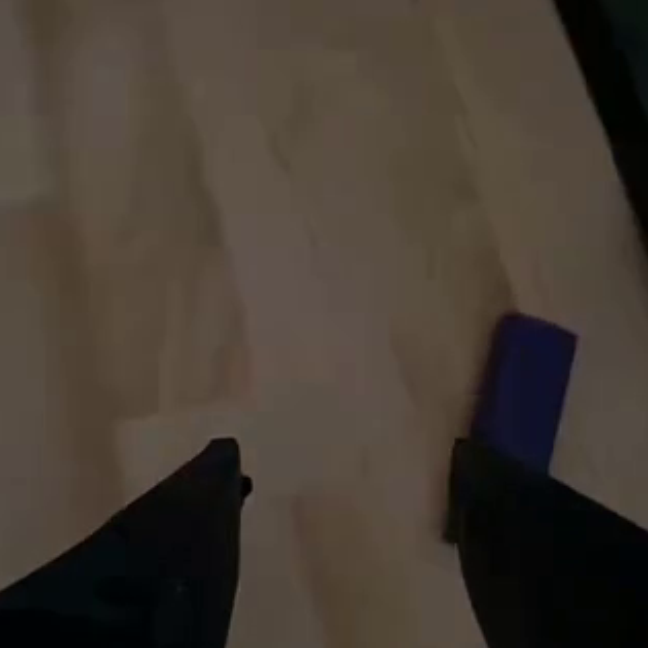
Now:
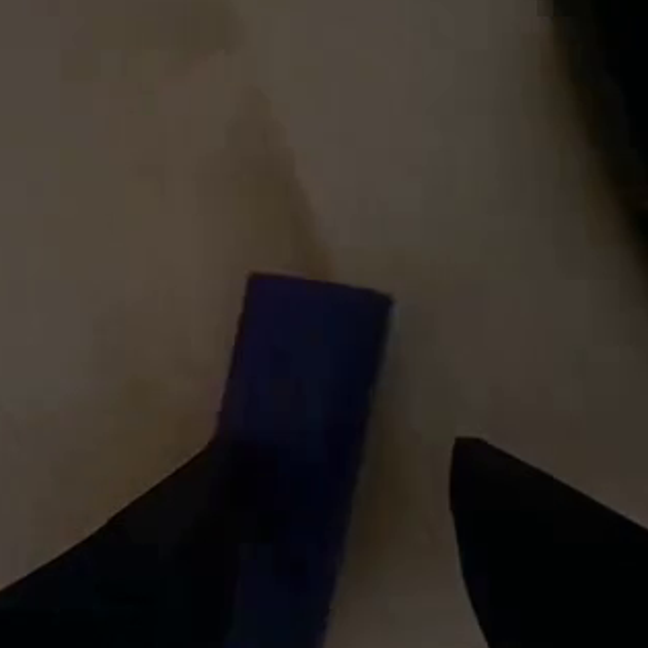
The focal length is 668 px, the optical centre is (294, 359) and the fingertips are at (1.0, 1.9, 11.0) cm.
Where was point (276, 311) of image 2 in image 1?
[520, 337]
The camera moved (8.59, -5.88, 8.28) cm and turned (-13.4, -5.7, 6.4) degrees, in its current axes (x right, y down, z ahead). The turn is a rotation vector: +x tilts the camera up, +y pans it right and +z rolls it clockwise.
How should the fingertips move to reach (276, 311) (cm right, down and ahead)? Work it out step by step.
Same point in image 1: (520, 337)
Lens distortion: small
With the camera's turn undone = (520, 337) rotated by (13.4, 5.7, -6.4) degrees = (595, 141)
Parallax in x = 595 - 276 = 319 px
Pixels from centre = 595 - 294 = 301 px
Depth = (focal length * move right - pixels from centre * move ahead) / parallax = (668 * 8.59 - 301 * 8.28) / 319 = (5738.12 - 2492.28) / 319 = 3245.84 / 319 = 10.2 cm
Right of the camera = (x - centre x) * depth / focal length = (276 - 294) * 10.2 / 668 = -0.3 cm
Down from the camera = (y - centre y) * depth / focal length = (311 - 359) * 10.2 / 668 = -0.7 cm
Offset = (right, down, depth) - fingertips = (-0.3, -0.7, 10.2) - (1.0, 1.9, 11.0) = (-1.3, -2.6, -0.8) cm
Would closing now pinch that exact spot? no
